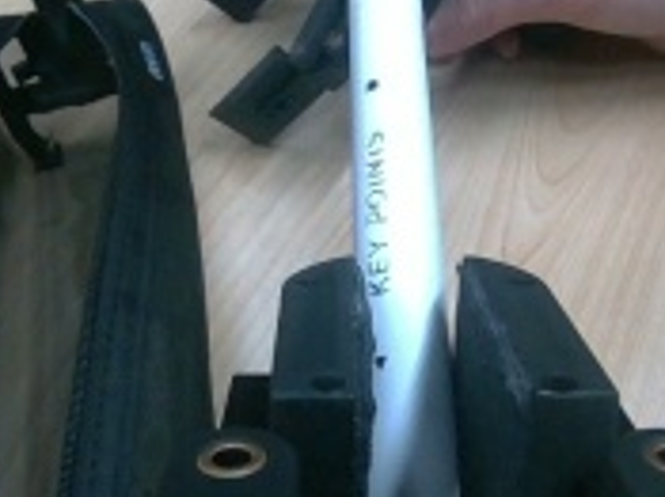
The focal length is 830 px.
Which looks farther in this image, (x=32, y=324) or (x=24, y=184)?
(x=24, y=184)

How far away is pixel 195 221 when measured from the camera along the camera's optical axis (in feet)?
0.729

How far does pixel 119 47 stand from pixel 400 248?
157 mm

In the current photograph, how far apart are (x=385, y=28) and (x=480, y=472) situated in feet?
0.323

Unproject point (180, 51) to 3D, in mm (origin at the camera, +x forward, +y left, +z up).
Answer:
(358, 65, 84)

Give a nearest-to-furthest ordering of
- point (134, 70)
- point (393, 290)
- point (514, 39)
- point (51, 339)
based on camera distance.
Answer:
point (393, 290)
point (134, 70)
point (51, 339)
point (514, 39)

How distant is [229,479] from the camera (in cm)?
6.9

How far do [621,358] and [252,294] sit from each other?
119 millimetres

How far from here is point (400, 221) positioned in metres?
0.123

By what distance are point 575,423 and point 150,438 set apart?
11.6 cm

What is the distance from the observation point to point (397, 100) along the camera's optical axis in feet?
0.472

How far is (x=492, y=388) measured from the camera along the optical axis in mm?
86

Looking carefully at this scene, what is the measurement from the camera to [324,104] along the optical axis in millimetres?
332

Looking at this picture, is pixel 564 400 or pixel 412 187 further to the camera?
pixel 412 187

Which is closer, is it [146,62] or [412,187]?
[412,187]

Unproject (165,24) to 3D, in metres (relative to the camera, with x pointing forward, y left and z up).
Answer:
(0.371, 0.074, 0.099)

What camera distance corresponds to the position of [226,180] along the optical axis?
0.308 metres

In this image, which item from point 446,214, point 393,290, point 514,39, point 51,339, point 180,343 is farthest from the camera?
point 514,39

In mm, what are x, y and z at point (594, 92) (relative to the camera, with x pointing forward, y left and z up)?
(329, -103, 61)

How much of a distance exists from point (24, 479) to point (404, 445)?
0.566 feet

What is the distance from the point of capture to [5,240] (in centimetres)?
28.6

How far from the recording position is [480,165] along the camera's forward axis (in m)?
0.307

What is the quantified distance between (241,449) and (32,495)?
0.181 m
